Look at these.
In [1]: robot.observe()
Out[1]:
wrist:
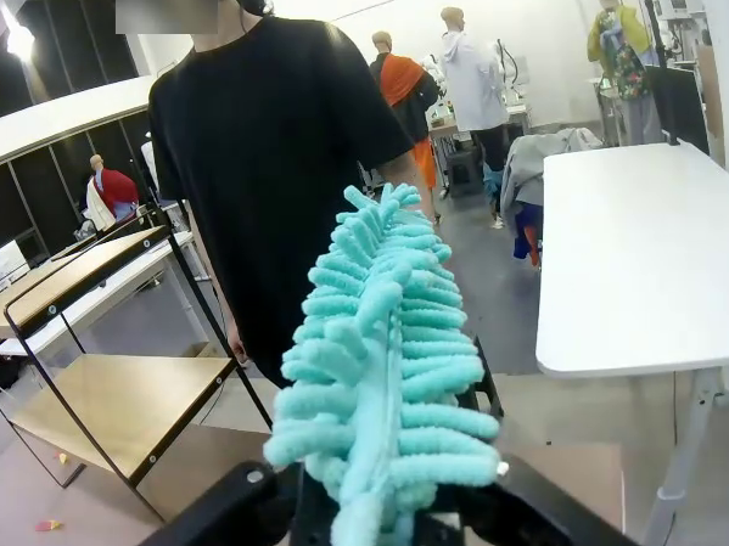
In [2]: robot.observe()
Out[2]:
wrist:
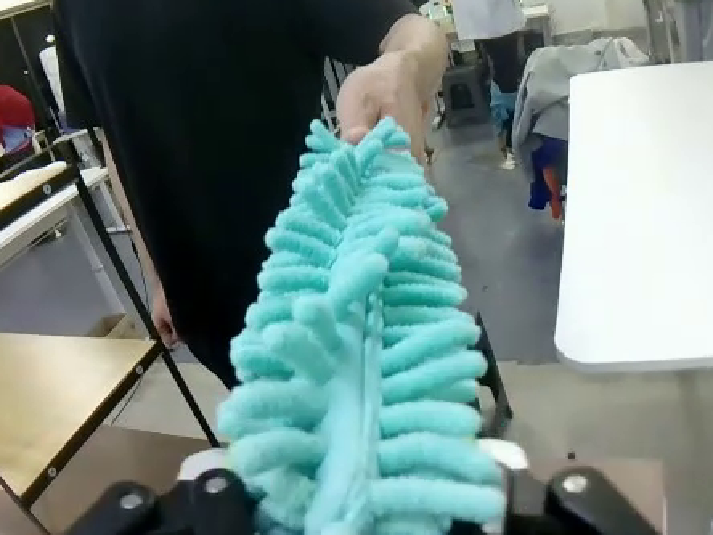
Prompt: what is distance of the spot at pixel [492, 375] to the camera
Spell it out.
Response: one thousand five hundred ninety-eight millimetres

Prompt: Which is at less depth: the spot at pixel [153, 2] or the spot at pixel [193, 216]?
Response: the spot at pixel [153, 2]

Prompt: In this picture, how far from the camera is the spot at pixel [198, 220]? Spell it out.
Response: seven hundred forty-four millimetres

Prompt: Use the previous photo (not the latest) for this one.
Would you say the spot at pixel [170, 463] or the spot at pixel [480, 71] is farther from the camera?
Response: the spot at pixel [480, 71]

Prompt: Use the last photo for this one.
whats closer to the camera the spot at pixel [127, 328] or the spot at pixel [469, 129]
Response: the spot at pixel [127, 328]

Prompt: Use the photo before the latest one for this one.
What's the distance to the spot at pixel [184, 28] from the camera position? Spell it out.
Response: five hundred seventy-seven millimetres

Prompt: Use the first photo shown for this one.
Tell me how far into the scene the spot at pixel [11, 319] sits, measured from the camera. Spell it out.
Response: two hundred seventy-seven millimetres

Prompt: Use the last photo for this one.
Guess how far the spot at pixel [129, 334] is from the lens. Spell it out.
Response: two thousand four hundred eighty-one millimetres

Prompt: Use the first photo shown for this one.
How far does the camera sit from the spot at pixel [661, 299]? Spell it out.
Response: five hundred seventy-six millimetres

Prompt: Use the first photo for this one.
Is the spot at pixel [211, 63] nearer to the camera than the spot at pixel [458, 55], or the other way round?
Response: the spot at pixel [211, 63]

